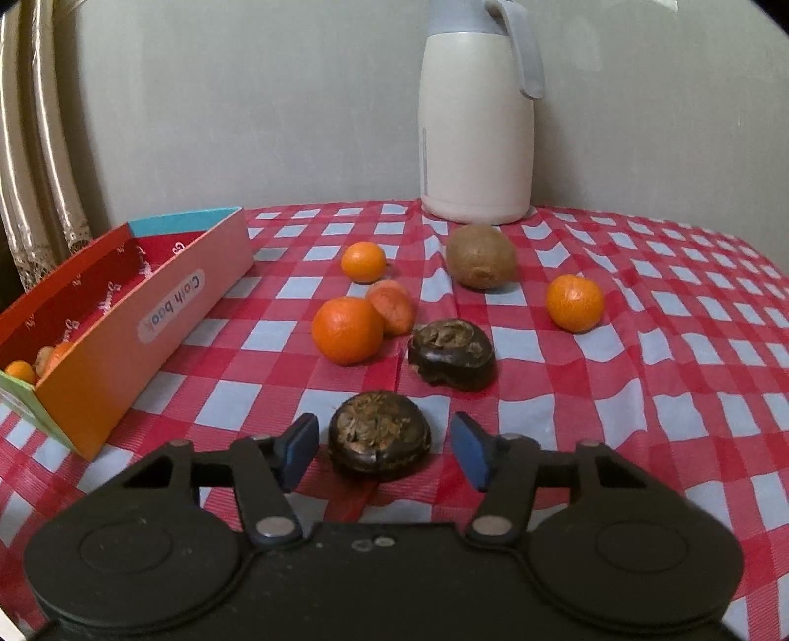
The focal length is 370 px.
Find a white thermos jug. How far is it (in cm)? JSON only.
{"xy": [483, 74], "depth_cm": 26.8}
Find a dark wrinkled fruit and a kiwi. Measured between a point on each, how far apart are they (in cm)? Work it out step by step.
Dark wrinkled fruit: pixel (450, 352), depth ≈ 16.9 cm
Kiwi: pixel (481, 257), depth ≈ 23.6 cm
Difference in the image plane ≈ 6.9 cm
Depth difference = 23.6 − 16.9 = 6.7 cm
Total distance = √(difference in the image plane² + depth difference²) = √(6.9² + 6.7²) = 9.6 cm
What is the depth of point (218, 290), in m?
0.27
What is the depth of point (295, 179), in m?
0.49
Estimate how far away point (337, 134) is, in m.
0.44
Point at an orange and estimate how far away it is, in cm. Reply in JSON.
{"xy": [573, 301], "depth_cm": 19.7}
